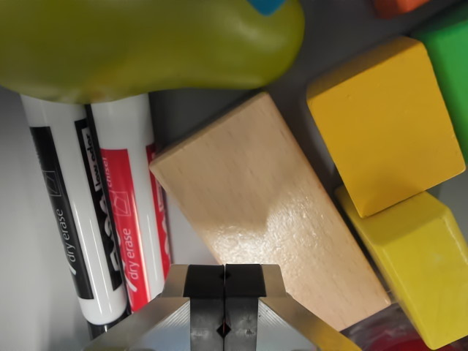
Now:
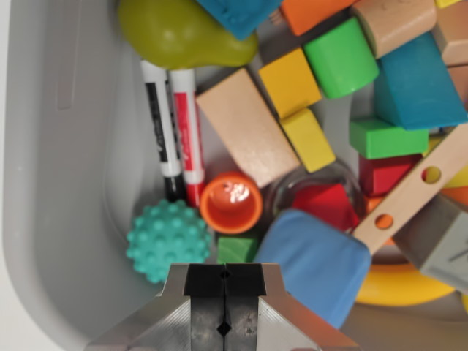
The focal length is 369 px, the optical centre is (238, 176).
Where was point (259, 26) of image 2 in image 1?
out of view
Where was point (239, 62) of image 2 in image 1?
[256, 78]
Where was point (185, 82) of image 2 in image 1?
[125, 126]
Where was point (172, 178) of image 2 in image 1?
[106, 325]
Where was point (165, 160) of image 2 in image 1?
[89, 295]
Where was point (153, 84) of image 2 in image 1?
[48, 131]
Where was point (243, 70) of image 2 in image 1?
[264, 98]
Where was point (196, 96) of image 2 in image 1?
[152, 156]
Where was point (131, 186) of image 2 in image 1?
[29, 331]
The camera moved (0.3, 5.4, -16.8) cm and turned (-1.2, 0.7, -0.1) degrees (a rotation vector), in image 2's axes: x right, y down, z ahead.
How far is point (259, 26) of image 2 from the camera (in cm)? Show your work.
In image 1: out of view, so can't triangulate
Depth ≈ 28.8 cm
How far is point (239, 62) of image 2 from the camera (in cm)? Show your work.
In image 1: (256, 78)
Lens distortion: small
Corrected for the turn = (256, 78) rotated by (1.2, -0.7, 0.1) degrees = (252, 70)
Parallax in x = 252 - 239 = 13 px
Pixels from centre = 252 - 238 = 14 px
Depth = (focal length · move right - pixels from centre · move ahead) / parallax = (369 · 0.3 - 14 · (-16.8)) / 13 = (110.7 - (-235.2)) / 13 = 345.9 / 13 = 26.6 cm
